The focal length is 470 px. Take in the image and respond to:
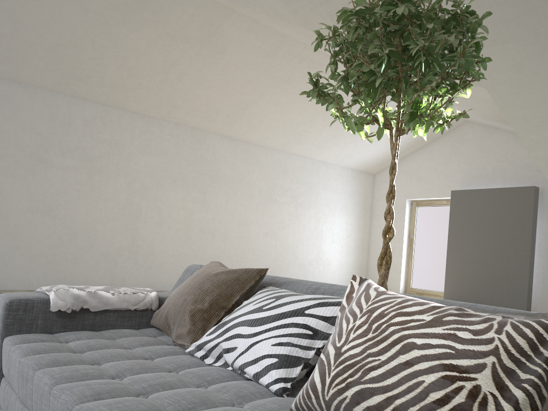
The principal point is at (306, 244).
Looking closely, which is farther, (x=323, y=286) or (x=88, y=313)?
(x=88, y=313)

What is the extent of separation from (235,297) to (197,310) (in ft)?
0.49

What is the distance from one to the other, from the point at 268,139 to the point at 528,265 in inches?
202

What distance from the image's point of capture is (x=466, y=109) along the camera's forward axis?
7.80 metres

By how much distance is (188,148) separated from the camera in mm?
8019

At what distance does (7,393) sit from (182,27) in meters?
5.40

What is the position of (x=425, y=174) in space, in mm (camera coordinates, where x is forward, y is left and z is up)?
(10181, -2547, 1504)

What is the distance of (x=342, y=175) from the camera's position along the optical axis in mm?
10523

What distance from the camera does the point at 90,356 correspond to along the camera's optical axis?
5.01ft

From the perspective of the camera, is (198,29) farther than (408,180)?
No

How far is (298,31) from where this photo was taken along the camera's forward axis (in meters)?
5.74

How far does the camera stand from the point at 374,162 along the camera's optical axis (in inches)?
419

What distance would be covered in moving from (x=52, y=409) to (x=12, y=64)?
6.33 m

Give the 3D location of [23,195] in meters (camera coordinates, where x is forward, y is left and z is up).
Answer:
(6.42, 3.83, 0.67)

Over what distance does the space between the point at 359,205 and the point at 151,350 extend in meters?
9.54

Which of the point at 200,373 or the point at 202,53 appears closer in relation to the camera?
the point at 200,373

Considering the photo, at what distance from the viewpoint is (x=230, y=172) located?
860 cm

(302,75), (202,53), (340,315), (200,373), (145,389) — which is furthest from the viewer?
(302,75)

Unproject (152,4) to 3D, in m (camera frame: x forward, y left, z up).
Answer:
(5.52, 1.80, 2.79)

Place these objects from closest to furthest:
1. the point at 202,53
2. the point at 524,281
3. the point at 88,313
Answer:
the point at 88,313, the point at 202,53, the point at 524,281

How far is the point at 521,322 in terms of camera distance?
882 mm

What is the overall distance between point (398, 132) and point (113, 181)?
618cm

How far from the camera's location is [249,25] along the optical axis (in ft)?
20.0
